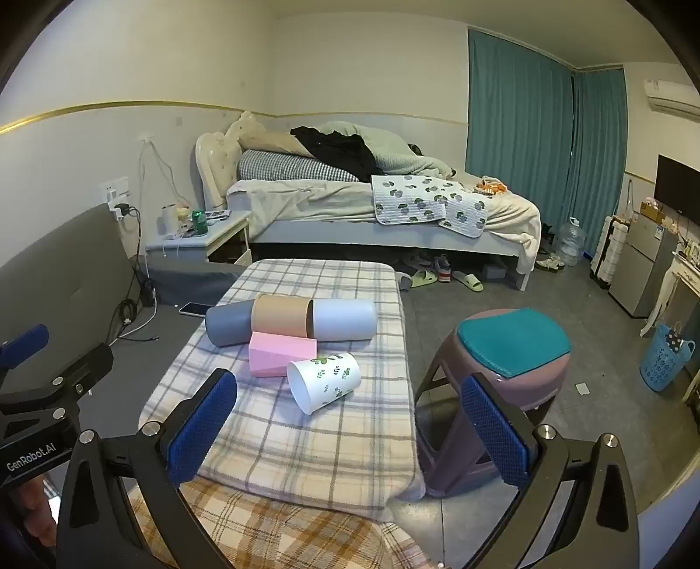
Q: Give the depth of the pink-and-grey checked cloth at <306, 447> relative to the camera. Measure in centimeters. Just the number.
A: 28.7
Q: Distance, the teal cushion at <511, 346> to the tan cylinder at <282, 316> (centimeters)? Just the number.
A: 46.6
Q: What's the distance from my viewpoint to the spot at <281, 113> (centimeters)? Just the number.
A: 236.3
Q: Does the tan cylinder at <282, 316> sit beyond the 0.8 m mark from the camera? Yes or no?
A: No.
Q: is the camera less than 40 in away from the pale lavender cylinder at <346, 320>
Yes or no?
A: Yes.
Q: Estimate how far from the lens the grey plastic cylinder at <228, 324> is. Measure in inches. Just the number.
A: 16.1
